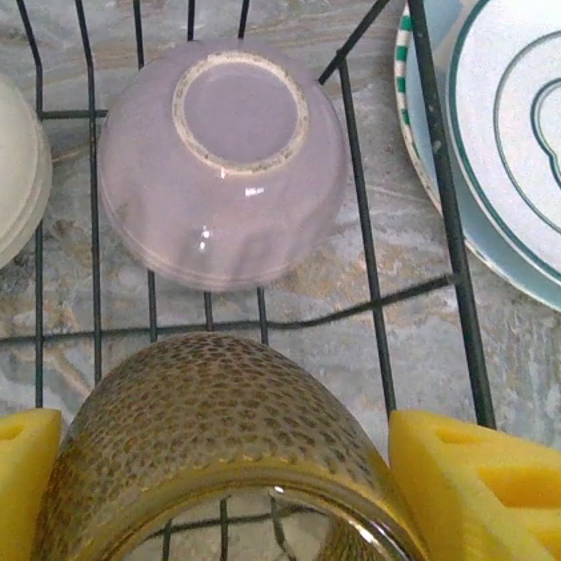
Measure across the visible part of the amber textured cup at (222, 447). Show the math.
Physical size ≈ 5.0 cm
Edge pixels: (63, 447), (373, 447)
Size in pixels = 373 − 63 = 310 px
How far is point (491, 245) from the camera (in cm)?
26.6
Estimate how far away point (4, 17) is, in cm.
29.4
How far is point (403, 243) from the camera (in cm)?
28.4
